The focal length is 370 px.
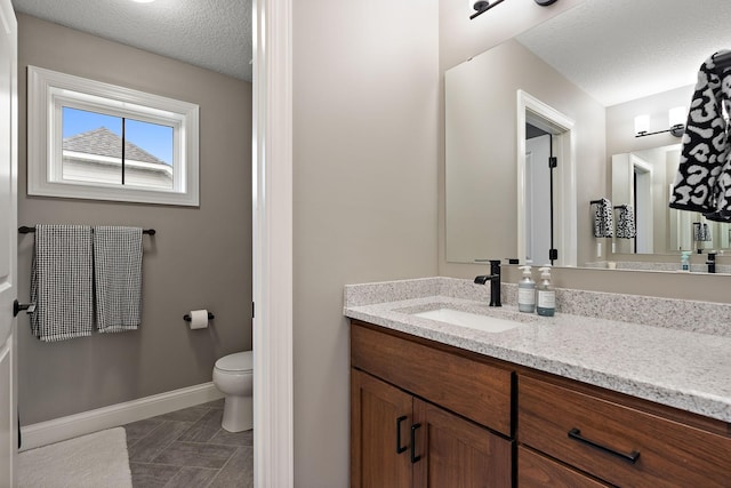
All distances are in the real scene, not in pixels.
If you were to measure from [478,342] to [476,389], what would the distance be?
0.13 m

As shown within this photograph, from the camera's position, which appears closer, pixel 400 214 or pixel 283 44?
pixel 283 44

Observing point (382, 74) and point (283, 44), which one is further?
point (382, 74)

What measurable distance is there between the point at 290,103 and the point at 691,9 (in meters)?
1.26

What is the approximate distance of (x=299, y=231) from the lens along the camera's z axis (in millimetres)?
1309

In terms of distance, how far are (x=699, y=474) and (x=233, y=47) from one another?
284 cm

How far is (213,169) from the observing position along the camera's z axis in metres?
2.68

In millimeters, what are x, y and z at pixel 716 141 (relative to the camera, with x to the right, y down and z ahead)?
(931, -272, 968)

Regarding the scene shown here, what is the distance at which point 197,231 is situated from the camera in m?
2.62

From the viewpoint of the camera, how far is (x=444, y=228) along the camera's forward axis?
1746 millimetres

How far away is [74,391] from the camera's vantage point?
84.7 inches

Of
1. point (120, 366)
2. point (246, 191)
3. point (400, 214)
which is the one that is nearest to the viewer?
point (400, 214)

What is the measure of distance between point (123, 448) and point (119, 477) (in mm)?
294

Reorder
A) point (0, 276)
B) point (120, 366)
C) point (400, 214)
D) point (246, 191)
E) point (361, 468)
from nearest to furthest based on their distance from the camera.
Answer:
point (0, 276)
point (361, 468)
point (400, 214)
point (120, 366)
point (246, 191)

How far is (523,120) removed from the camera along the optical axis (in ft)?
4.90

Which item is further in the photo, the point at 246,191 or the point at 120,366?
the point at 246,191

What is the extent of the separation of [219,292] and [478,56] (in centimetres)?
227

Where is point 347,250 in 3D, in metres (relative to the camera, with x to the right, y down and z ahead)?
(-0.07, 0.03, 1.44)

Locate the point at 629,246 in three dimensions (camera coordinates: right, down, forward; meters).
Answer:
(0.88, 0.01, 1.22)

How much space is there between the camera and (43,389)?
206 centimetres

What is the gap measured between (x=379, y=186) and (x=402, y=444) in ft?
3.14

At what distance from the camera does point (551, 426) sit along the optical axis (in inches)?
32.0

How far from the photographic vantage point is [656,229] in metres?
1.16
